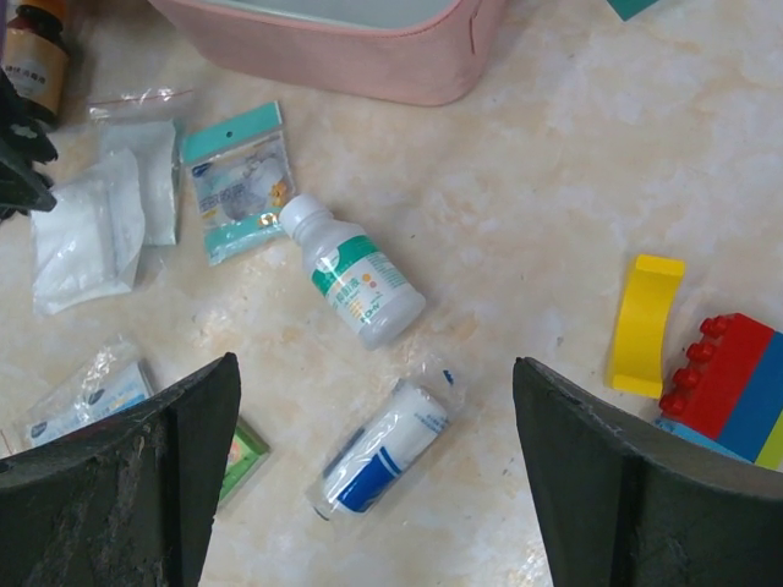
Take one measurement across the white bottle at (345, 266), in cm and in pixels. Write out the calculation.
Actual size ≈ 4.0 cm
Edges: (319, 290), (371, 243)
Size in the image = sqrt((371 - 319)^2 + (290 - 243)^2) = 70 px
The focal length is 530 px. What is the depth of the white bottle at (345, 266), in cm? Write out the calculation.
Depth = focal length * actual size / size in the image = 530 * 4.0 / 70 = 30.3 cm
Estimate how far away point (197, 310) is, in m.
0.364
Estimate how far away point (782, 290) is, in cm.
29.2
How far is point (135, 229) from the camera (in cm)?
38.2
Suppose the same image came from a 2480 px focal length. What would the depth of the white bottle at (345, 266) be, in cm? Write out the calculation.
Depth = focal length * actual size / size in the image = 2480 * 4.0 / 70 = 141.7 cm
